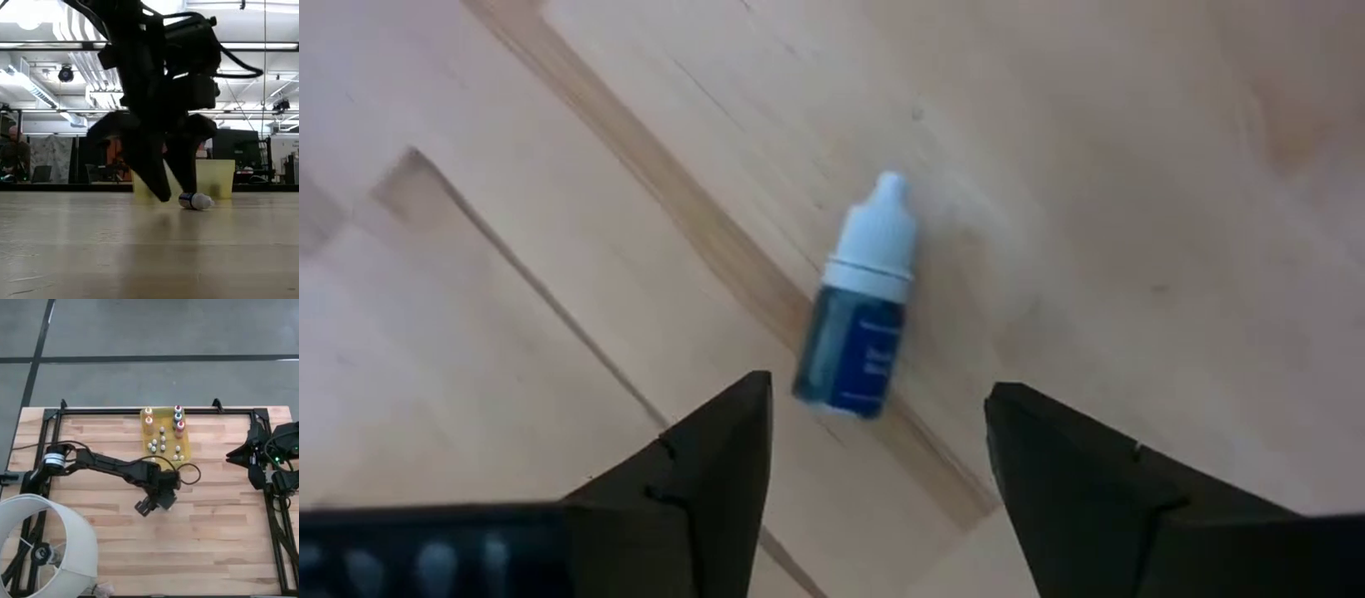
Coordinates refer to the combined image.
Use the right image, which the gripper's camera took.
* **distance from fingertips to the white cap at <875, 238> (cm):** 3.2
